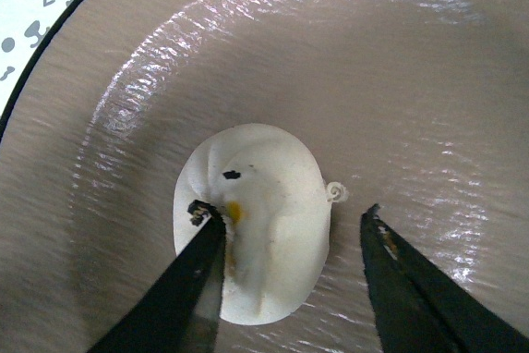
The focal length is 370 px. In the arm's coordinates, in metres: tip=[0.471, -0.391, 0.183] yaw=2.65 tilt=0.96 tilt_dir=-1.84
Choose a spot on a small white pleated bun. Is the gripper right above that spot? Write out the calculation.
Small white pleated bun: at (265, 189)
Spot straight below the gripper: (286, 225)
Error right in the picture ≈ -0.002 m
Error up in the picture ≈ 0.007 m
Picture right, in the arm's axes = (cos(yaw), sin(yaw)) = (cos(2.65), sin(2.65)) = (-0.882, 0.472)
Picture up, in the arm's axes = (-sin(yaw), cos(yaw)) = (-0.472, -0.882)
Move = error right × picture right + error up × picture up = -0.002 × (-0.882, 0.472) + 0.007 × (-0.472, -0.882) = (-0.002, -0.007) m
New position = tip + move = (0.471, -0.391) + (-0.002, -0.007) = (0.469, -0.398) m
Distance to move = √((-0.002)² + (-0.007)²) = 0.007 m
Lined up (within 0.02 m)? 0.007 < 0.02, so yes
